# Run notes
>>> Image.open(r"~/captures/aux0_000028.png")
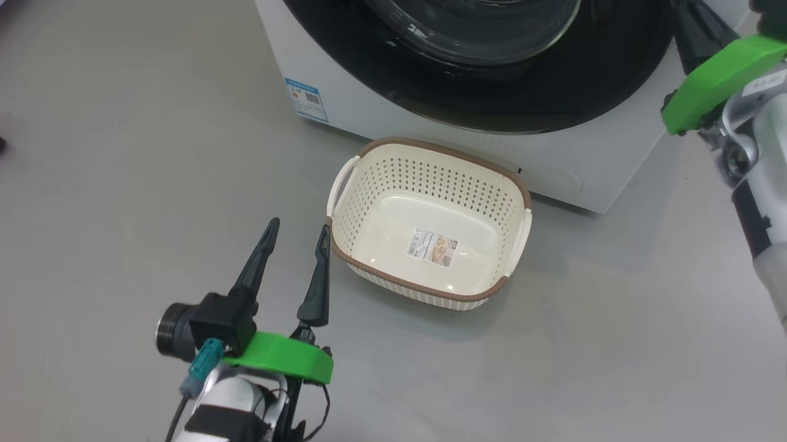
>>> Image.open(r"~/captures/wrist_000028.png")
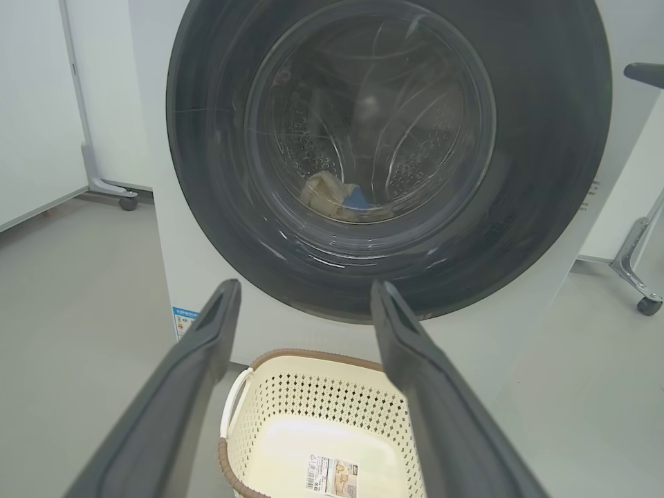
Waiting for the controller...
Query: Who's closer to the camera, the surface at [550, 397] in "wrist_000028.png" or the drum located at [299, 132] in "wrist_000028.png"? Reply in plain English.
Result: Should be the drum located at [299, 132] in "wrist_000028.png".
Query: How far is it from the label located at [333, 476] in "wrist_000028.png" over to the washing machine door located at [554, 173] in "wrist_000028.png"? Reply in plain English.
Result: About 50.2 centimetres apart.
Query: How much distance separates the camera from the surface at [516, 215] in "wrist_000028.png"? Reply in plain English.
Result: Depth: 38.6 centimetres.
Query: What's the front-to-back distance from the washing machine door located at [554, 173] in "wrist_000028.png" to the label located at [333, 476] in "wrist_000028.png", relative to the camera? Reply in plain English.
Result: My estimate is 15.9 centimetres.
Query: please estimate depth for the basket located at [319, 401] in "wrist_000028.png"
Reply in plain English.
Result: Depth: 57.4 centimetres.
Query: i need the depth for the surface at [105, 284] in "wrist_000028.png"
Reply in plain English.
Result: Depth: 82.6 centimetres.
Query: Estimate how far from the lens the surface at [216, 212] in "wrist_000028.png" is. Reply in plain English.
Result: Around 45.0 centimetres.
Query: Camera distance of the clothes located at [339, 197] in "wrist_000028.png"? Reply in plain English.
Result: The clothes located at [339, 197] in "wrist_000028.png" sits about 55.4 centimetres away.
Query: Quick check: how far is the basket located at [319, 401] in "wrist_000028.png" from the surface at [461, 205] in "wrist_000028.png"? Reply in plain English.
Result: Roughly 38.9 centimetres.
